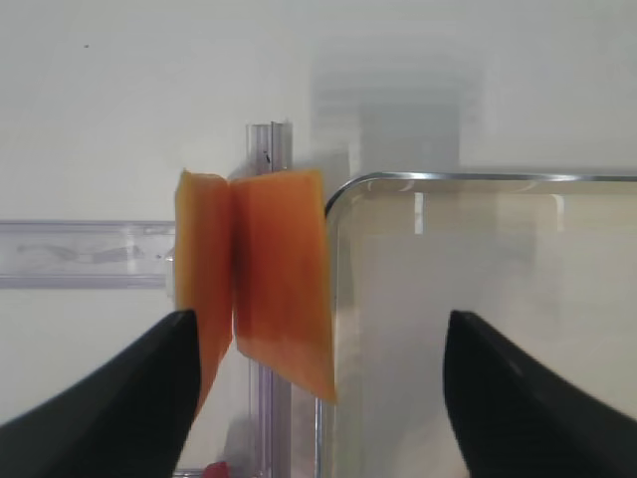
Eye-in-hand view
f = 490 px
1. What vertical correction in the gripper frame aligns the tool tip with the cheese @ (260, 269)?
2.3 centimetres down
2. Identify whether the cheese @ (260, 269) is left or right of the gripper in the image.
left
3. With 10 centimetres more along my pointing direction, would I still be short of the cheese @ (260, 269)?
no
